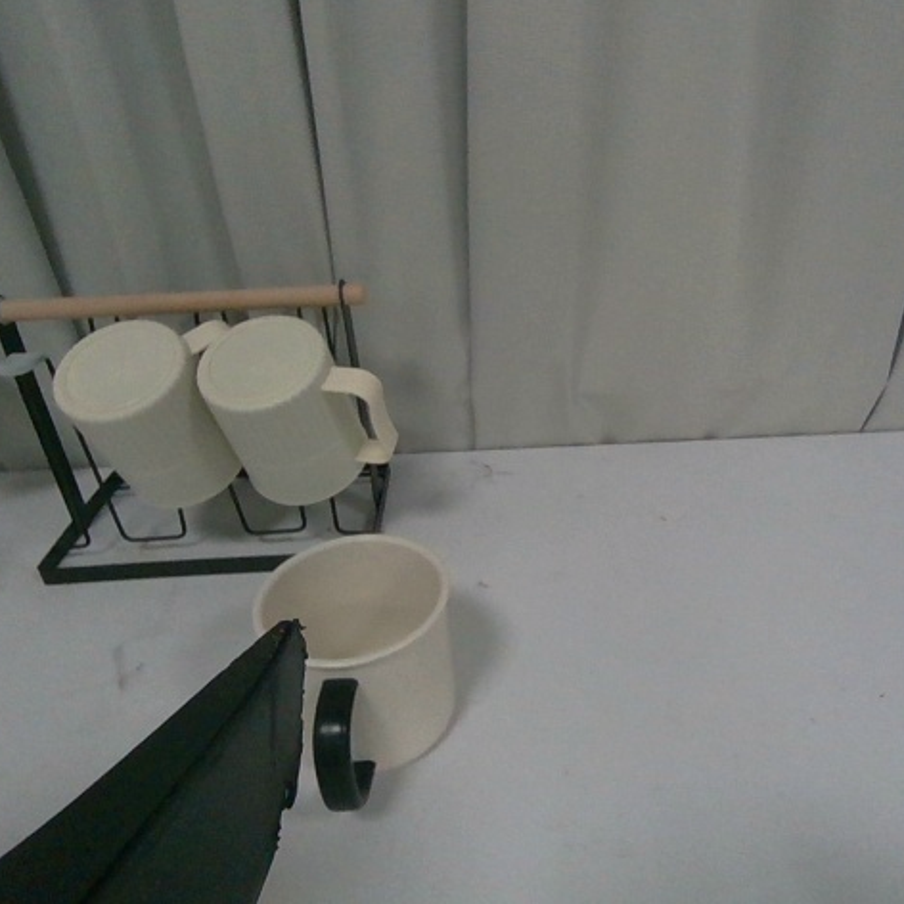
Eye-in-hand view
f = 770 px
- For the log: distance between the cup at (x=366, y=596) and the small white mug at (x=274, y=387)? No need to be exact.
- ~128 mm
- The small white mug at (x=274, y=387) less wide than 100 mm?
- yes
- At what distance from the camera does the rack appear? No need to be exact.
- Its depth is about 496 mm.
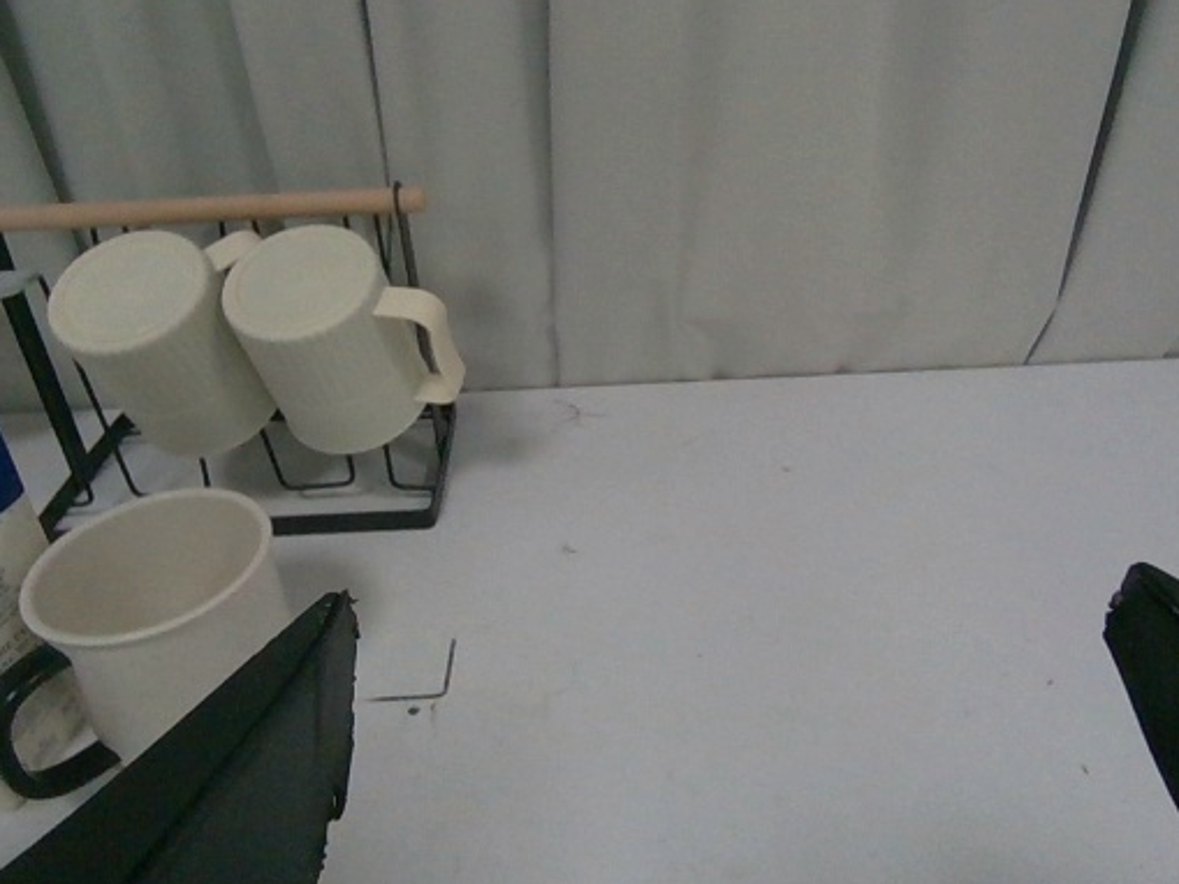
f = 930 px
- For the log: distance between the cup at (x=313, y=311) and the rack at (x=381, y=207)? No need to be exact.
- ~93 mm
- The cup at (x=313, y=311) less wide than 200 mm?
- yes
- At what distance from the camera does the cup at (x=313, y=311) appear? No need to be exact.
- Its depth is about 427 mm.
